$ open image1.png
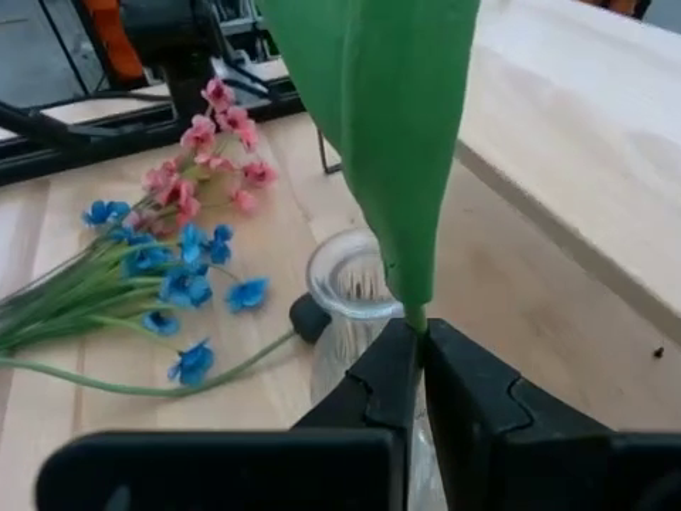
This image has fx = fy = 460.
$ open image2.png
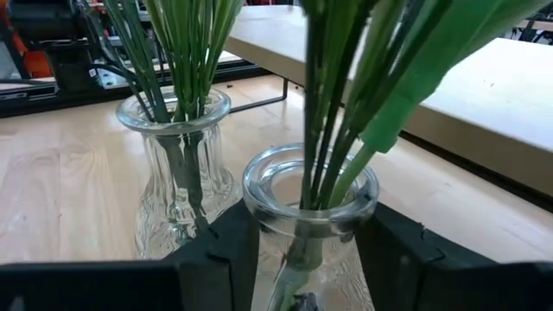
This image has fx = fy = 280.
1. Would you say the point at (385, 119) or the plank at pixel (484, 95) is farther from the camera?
The plank at pixel (484, 95)
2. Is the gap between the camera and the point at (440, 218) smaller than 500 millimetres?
Yes
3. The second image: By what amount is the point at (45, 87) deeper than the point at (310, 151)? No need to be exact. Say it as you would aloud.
Three hundred sixty-five millimetres
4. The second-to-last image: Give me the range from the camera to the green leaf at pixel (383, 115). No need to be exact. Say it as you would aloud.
Eighty-one millimetres
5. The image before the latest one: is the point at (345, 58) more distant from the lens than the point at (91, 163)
No
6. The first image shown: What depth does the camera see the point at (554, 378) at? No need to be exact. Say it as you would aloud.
Two hundred eighty-two millimetres
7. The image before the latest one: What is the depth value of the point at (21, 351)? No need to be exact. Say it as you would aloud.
Three hundred fifty millimetres
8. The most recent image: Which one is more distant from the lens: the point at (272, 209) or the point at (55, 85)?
The point at (55, 85)
